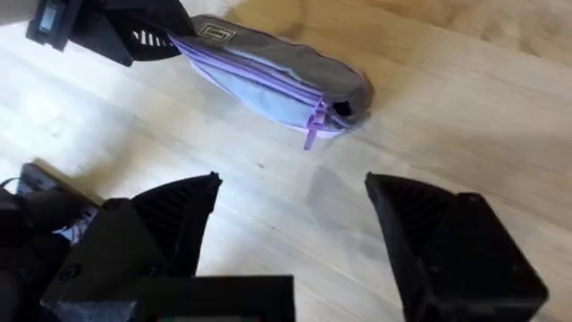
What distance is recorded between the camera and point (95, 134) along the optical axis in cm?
49.2

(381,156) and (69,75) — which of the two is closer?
(381,156)

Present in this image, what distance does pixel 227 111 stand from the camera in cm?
41.4

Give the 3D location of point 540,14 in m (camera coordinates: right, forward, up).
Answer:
(0.233, 0.304, 0.132)

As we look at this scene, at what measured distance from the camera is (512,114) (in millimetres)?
311

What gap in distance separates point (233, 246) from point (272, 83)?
0.223 metres

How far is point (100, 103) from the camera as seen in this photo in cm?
48.5

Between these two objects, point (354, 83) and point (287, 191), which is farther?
point (287, 191)

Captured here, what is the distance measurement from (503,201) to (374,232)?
0.127 metres

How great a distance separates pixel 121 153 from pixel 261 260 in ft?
0.846

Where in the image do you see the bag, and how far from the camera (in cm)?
(267,76), 30.5 cm

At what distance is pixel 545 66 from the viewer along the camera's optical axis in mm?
302

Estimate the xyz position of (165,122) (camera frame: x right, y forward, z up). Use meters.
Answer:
(-0.169, 0.446, 0.046)

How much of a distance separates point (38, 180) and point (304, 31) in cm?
48.1

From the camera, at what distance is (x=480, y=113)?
32.0 cm

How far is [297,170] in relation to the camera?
385 millimetres

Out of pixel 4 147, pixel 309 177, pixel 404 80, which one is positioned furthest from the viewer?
pixel 4 147

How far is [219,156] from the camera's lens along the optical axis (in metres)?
0.420
